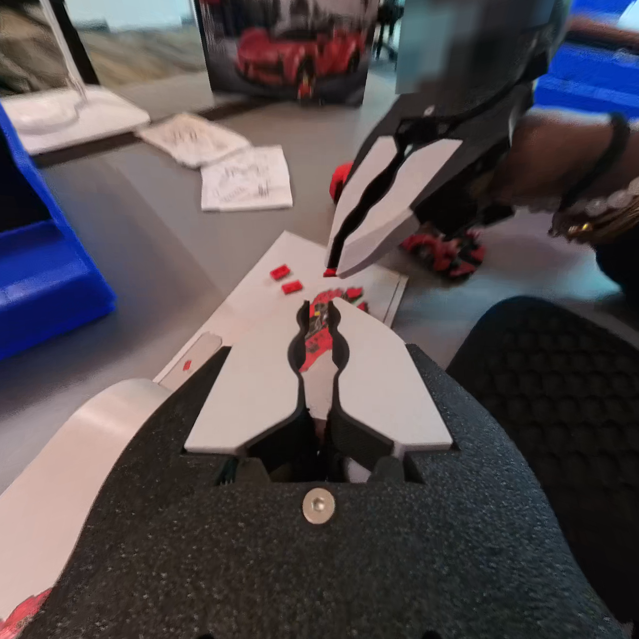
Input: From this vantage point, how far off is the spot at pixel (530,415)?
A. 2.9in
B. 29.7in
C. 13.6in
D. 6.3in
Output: D.
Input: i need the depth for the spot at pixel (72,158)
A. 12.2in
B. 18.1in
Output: A.
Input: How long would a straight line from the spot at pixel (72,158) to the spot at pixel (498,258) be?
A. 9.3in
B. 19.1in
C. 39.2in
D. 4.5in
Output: B.
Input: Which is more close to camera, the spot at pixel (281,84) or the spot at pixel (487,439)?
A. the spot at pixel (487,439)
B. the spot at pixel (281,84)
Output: A.
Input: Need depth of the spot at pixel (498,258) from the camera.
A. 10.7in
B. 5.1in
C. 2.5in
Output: A.
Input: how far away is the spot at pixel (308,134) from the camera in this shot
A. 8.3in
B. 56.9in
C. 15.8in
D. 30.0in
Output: C.
